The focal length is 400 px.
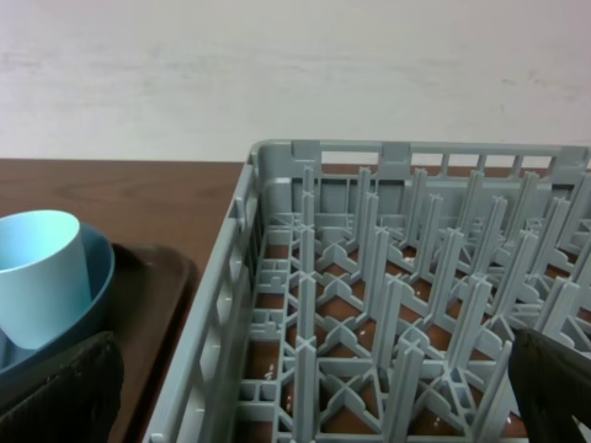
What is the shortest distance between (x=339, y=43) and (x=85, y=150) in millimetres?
411

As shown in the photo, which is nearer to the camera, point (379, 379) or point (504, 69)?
point (379, 379)

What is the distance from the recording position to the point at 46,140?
2.013ft

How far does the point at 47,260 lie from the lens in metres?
0.260

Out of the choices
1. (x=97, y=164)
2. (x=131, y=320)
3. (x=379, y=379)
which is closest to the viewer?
(x=379, y=379)

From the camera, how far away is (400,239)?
42.2cm

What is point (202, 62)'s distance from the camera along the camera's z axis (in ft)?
1.795

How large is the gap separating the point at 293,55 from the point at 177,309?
0.370 m

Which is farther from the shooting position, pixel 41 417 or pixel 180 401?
pixel 180 401

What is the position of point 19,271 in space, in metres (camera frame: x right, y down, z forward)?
(-0.171, 0.031, 0.251)

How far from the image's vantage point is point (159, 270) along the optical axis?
0.387 meters

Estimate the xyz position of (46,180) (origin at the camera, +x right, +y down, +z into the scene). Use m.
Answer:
(-0.347, -0.058, 0.562)

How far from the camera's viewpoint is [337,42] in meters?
0.526

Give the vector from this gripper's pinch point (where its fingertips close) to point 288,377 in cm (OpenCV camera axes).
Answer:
(-0.7, 7.1, 17.7)

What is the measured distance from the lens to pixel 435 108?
56.3cm

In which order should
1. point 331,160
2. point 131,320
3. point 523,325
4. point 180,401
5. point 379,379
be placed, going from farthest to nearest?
point 331,160
point 131,320
point 523,325
point 379,379
point 180,401

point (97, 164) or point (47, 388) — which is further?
point (97, 164)

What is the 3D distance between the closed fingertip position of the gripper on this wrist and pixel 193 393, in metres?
0.116

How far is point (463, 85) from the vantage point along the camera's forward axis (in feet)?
1.788

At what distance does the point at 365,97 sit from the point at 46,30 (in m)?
0.437

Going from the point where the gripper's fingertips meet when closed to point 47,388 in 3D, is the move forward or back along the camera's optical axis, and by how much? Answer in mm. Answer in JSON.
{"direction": "back", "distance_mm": 25}

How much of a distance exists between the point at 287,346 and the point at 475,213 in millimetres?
259

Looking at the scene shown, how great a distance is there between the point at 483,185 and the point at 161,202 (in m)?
0.381

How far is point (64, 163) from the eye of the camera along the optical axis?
0.613 metres

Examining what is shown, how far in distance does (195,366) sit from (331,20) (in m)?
0.473

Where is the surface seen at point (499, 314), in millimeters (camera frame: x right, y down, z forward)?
(163, 74, 314)

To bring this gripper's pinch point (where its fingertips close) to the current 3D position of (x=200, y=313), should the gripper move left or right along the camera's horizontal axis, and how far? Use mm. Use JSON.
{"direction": "left", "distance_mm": 51}
